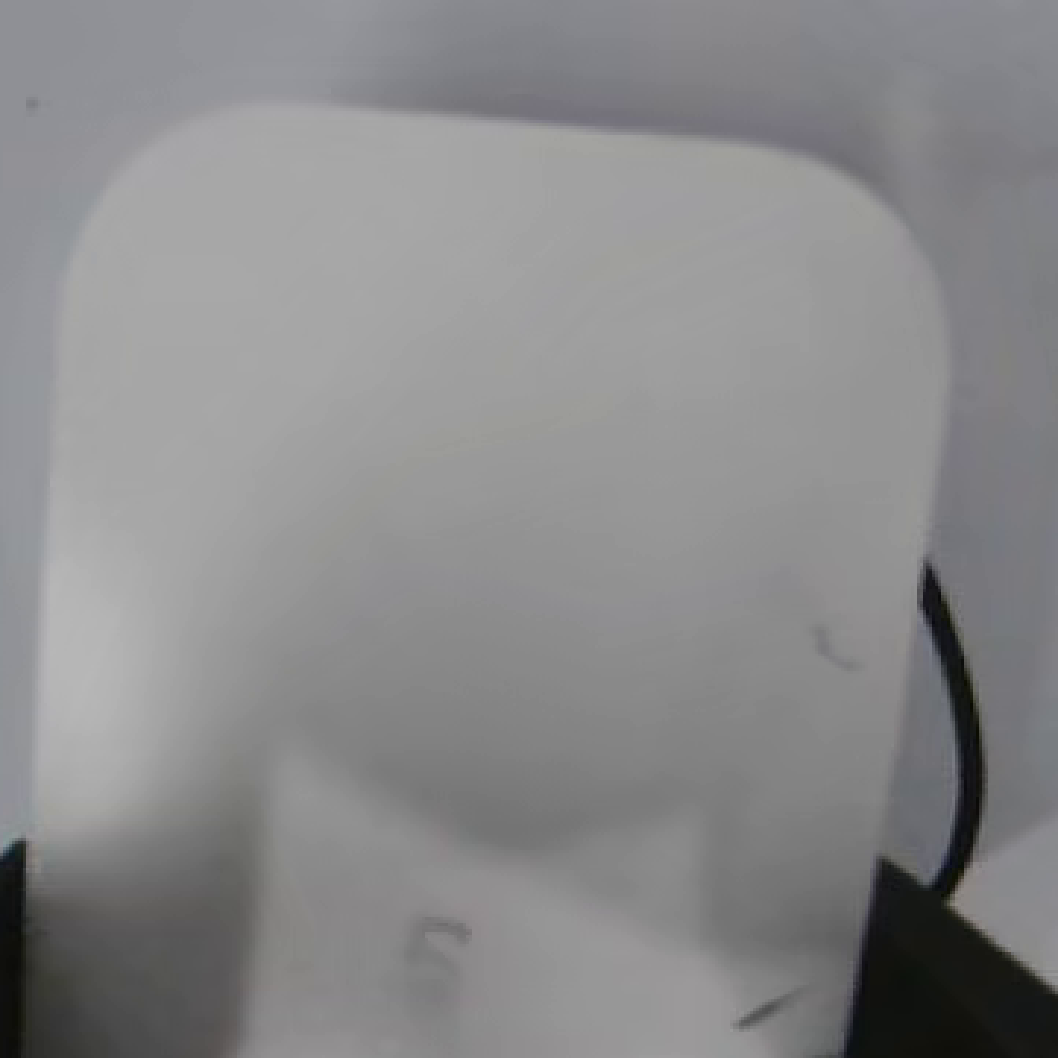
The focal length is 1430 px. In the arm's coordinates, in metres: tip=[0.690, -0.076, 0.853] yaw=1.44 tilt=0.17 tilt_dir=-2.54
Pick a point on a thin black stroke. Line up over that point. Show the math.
Thin black stroke: pixel (968, 745)
Going straight down, the gripper lands at: (417, 951)
Error right in the image ≈ 0.047 m
Error up in the image ≈ 0.015 m
Image right, in the arm's axes = (cos(yaw), sin(yaw)) = (cos(1.44), sin(1.44)) = (0.130, 0.991)
Image up, in the arm's axes = (-sin(yaw), cos(yaw)) = (-0.991, 0.130)
Move = error right × image right + error up × image up = 0.047 × (0.130, 0.991) + 0.015 × (-0.991, 0.130) = (-0.009, 0.049) m
Goal = tip + move = (0.690, -0.076) + (-0.009, 0.049) = (0.681, -0.027) m
Distance to move = √((-0.009)² + 0.049²) = 0.050 m
Lined up before the move (within 0.02 m)? 0.050 ≥ 0.02, so no
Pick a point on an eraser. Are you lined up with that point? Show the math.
Eraser: pixel (473, 734)
Going straight down, the gripper lands at: (417, 951)
Error right in the image ≈ 0.005 m
Error up in the image ≈ 0.026 m
Image right, in the arm's axes = (cos(yaw), sin(yaw)) = (cos(1.44), sin(1.44)) = (0.130, 0.991)
Image up, in the arm's axes = (-sin(yaw), cos(yaw)) = (-0.991, 0.130)
Move = error right × image right + error up × image up = 0.005 × (0.130, 0.991) + 0.026 × (-0.991, 0.130) = (-0.025, 0.008) m
Goal = tip + move = (0.690, -0.076) + (-0.025, 0.008) = (0.665, -0.068) m
Distance to move = √((-0.025)² + 0.008²) = 0.026 m
Lined up (within 0.02 m)? 0.026 ≥ 0.02, so no
